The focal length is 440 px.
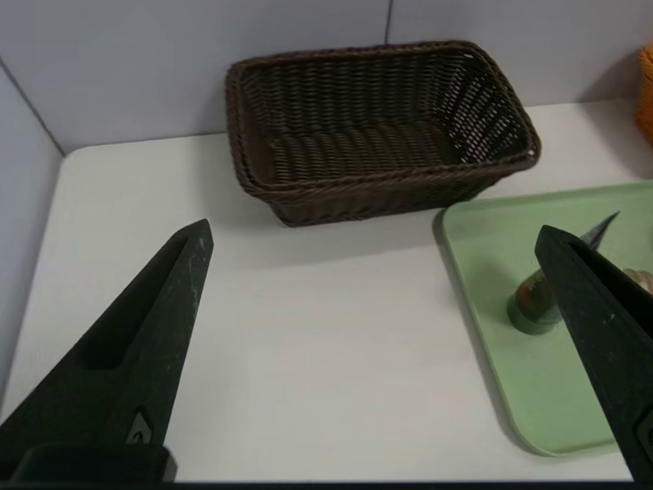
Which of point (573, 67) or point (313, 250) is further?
point (573, 67)

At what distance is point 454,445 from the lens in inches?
14.13

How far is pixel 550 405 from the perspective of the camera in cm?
37.4

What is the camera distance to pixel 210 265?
457 millimetres

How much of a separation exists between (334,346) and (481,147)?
0.917 ft

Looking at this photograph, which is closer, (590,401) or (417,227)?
(590,401)

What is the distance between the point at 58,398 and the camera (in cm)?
6.9

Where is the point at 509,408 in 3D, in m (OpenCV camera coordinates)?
(0.155, 0.138, 0.363)

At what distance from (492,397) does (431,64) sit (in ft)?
1.21

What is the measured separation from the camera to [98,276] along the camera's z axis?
451mm

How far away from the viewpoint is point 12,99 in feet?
1.50

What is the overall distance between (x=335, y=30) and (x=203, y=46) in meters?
0.14

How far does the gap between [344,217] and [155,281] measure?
15.21 inches

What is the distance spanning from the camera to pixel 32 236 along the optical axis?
1.548ft

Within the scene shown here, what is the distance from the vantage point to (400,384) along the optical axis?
38.8cm

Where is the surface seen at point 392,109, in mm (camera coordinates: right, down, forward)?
(84, -170, 550)

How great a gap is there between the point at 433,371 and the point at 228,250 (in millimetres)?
240

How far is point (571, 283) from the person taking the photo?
0.344 ft

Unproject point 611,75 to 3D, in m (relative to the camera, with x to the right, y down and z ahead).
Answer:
(0.390, -0.231, 0.584)

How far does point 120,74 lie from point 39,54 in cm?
7.4

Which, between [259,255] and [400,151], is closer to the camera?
[259,255]

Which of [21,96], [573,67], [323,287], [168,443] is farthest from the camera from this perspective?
[573,67]

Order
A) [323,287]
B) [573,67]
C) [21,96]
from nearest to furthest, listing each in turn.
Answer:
[323,287], [21,96], [573,67]
